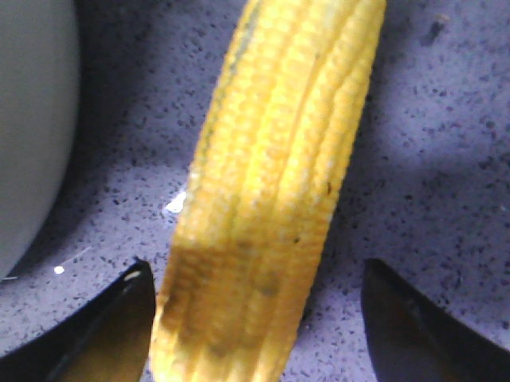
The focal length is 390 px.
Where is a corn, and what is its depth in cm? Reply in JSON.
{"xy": [275, 146], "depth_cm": 10.4}
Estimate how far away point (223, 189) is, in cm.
10.7
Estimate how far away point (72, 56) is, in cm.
14.7
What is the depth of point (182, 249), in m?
0.11
